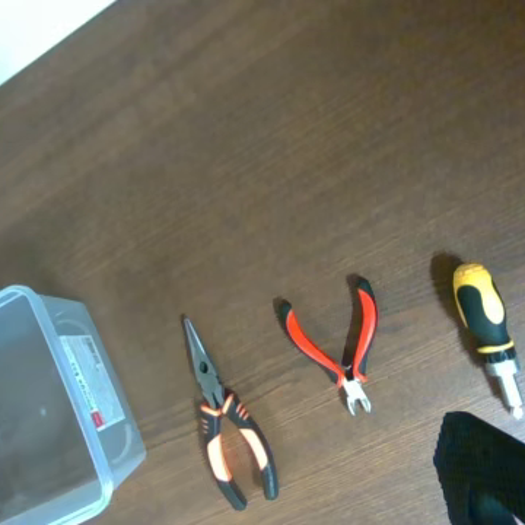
Q: To get closer to the handle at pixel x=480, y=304, which way should the gripper slide sideways in the camera's view, left or right?
A: right
Q: Compared with panning left, does panning the camera right carry more or less chance of the handle blocking the middle of the view?
A: more
